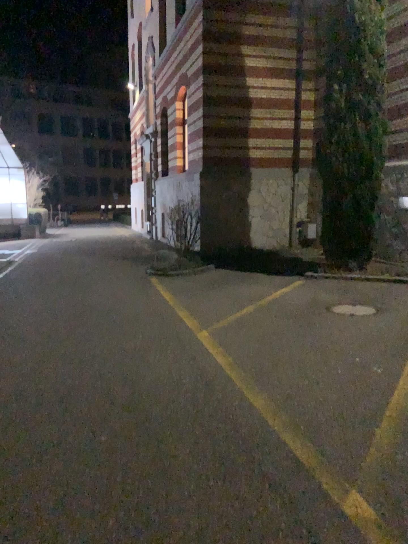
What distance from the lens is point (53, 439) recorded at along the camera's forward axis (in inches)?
118

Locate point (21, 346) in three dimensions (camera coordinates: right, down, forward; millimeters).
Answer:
(-1968, 869, 4898)

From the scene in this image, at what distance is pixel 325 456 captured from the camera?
2707 millimetres

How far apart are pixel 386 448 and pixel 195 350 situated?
227 centimetres

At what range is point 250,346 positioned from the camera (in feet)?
15.7

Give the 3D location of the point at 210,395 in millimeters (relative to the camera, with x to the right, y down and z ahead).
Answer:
(58, 1037, 3631)

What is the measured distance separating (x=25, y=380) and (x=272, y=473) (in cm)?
245

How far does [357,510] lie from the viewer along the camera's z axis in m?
2.23

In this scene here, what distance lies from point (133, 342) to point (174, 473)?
248 centimetres

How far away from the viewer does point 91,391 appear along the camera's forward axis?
3.76 meters

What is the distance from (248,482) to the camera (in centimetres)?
249

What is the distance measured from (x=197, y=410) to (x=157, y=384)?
599 millimetres

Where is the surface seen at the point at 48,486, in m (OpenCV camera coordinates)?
(-0.85, 1.22, 2.50)

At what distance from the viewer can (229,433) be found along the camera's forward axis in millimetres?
3025

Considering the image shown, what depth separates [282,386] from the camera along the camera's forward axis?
3754 millimetres

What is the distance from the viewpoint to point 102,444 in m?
2.93

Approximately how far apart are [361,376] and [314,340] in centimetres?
104
